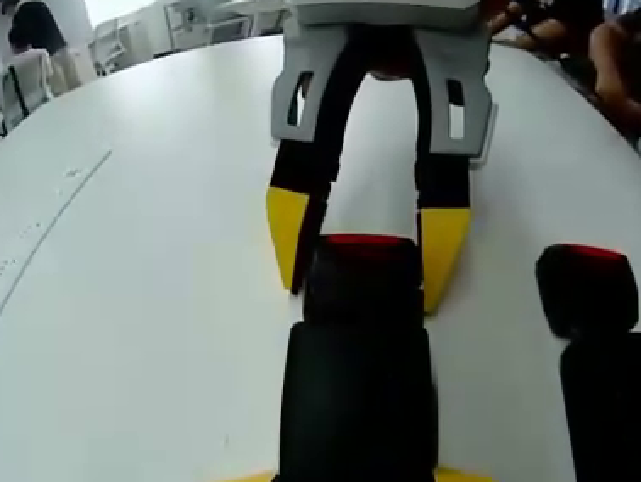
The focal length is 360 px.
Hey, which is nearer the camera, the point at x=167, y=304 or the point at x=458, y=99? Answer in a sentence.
The point at x=458, y=99 sits closer.

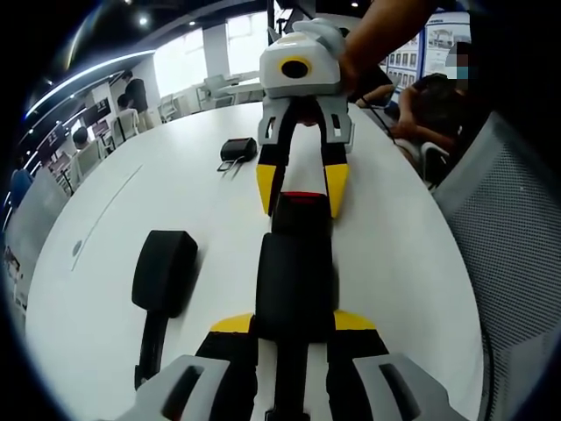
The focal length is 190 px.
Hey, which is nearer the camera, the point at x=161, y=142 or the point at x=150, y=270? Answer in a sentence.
The point at x=150, y=270 sits closer.

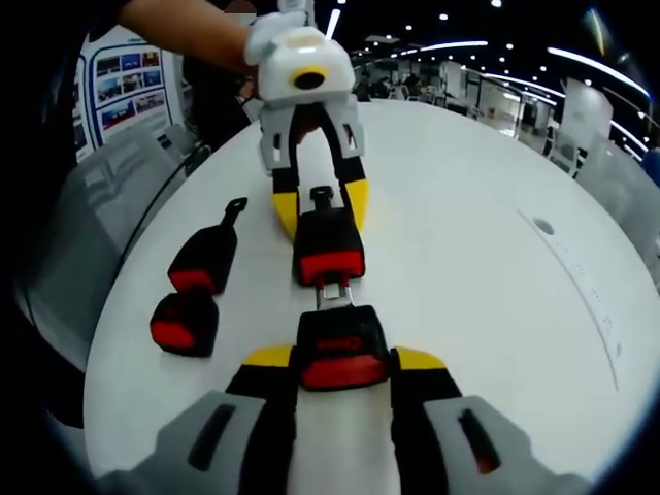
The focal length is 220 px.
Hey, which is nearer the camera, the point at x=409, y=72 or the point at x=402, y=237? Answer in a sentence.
The point at x=402, y=237 sits closer.

